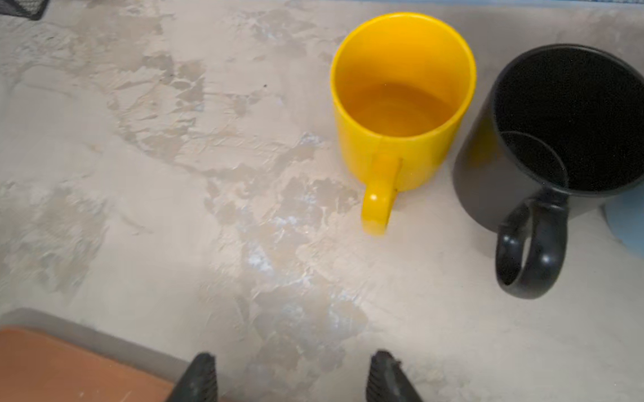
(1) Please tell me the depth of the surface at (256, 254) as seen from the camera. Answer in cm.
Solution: 29.8 cm, roughly.
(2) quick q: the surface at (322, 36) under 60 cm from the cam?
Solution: Yes
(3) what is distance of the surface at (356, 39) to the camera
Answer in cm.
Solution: Its depth is about 23.2 cm.
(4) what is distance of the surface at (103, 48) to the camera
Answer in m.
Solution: The depth is 0.375 m.
